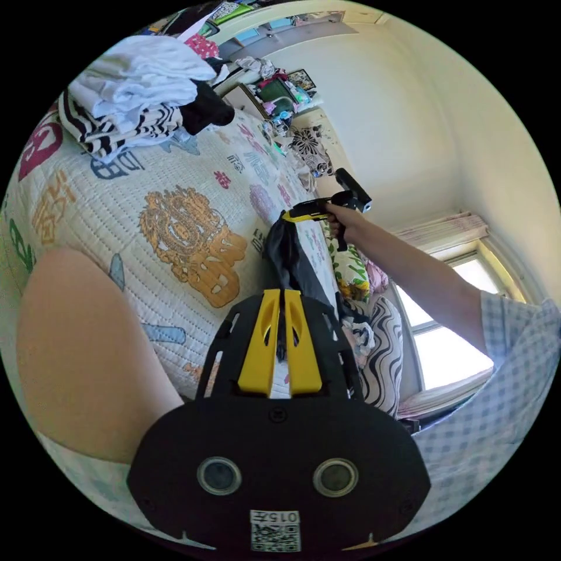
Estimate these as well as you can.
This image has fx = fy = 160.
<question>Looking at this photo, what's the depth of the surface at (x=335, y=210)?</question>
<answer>325 millimeters</answer>
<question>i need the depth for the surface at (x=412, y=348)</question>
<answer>1092 millimeters</answer>
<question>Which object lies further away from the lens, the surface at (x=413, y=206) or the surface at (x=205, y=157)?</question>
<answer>The surface at (x=413, y=206)</answer>
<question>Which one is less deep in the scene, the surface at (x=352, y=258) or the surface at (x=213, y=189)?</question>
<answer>The surface at (x=213, y=189)</answer>
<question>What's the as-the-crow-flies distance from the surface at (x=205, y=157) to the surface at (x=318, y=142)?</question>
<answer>1683 millimeters</answer>
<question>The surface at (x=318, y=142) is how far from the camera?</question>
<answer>1283 millimeters</answer>
